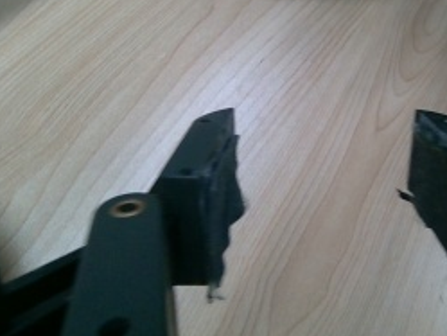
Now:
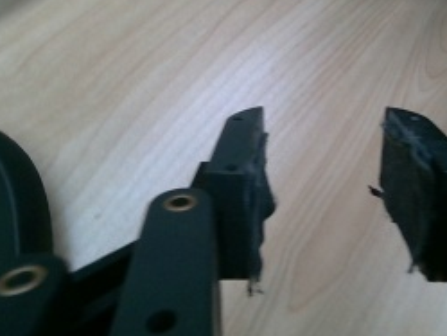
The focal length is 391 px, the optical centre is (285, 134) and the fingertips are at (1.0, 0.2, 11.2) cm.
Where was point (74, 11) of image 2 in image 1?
[25, 46]
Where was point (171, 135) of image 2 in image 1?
[132, 168]
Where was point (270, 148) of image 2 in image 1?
[239, 170]
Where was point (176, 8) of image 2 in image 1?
[134, 32]
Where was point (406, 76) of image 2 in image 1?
[380, 81]
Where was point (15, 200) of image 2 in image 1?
out of view
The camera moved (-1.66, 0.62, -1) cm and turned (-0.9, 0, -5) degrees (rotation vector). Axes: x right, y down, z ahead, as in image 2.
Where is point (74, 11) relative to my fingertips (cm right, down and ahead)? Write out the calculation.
In image 1: (25, 46)
Lens distortion: small
Without the rotation = (25, 46) rotated by (0.9, 0, 5) degrees = (33, 17)
Shift in x = 33 − 74 = -41 px
Pixels from centre = 33 − 285 = -252 px
Depth = (focal length × move right − pixels from centre × move ahead) ÷ shift = (391 × (-1.66) − (-252) × (-1)) ÷ (-41) = (-649.06 − 252) ÷ (-41) = -901.06 ÷ (-41) = 22.0 cm
Right of the camera ≈ -12.0 cm
Down from the camera ≈ -7.0 cm
From the fingertips = (right, down, depth) − fingertips = (-12.0, -7.0, 22.0) − (1.0, 0.2, 11.2) = (-13.0, -7.2, 10.8) cm
Between the fingers? no
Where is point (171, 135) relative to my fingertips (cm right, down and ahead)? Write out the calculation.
In image 1: (132, 168)
Lens distortion: small
Without the rotation = (132, 168) rotated by (0.9, 0, 5) degrees = (130, 148)
Shift in x = 130 − 171 = -41 px
Pixels from centre = 130 − 285 = -155 px
Depth = (focal length × move right − pixels from centre × move ahead) ÷ shift = (391 × (-1.66) − (-155) × (-1)) ÷ (-41) = (-649.06 − 155) ÷ (-41) = -804.06 ÷ (-41) = 19.6 cm
Right of the camera = (x − centre x) × depth ÷ focal length = (171 − 285) × 19.6 ÷ 391 = -5.7 cm
Down from the camera = (y − centre y) × depth ÷ focal length = (135 − 134) × 19.6 ÷ 391 = 0.1 cm
From the fingertips = (right, down, depth) − fingertips = (-5.7, 0.1, 19.6) − (1.0, 0.2, 11.2) = (-6.7, -0.1, 8.4) cm
Between the fingers? no
